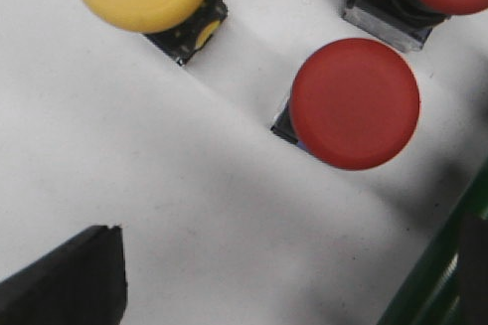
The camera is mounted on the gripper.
| offset from gripper axis to the red button at x=355, y=99 (centimeters; positive means left and up) | -2, 3 |
| fingertips to the red button at x=355, y=99 along approach axis (centimeters) | 4 |
